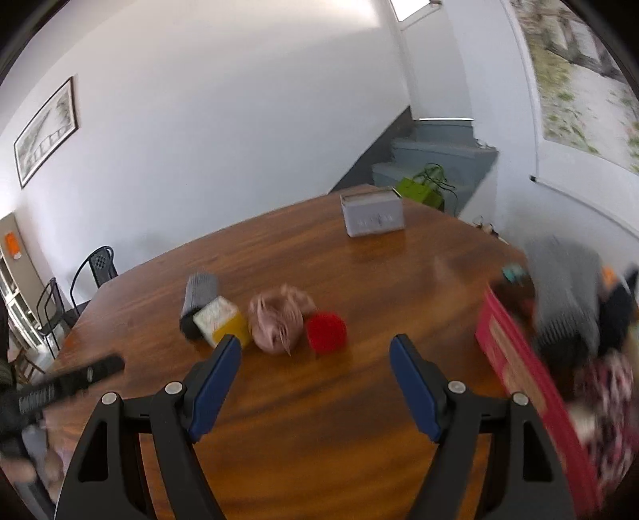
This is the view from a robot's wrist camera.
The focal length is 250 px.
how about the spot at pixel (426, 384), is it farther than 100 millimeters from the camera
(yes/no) no
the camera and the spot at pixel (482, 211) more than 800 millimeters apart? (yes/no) yes
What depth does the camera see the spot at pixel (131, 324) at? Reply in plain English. 356 millimeters, roughly.
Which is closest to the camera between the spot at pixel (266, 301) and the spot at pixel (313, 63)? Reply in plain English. The spot at pixel (266, 301), I think.
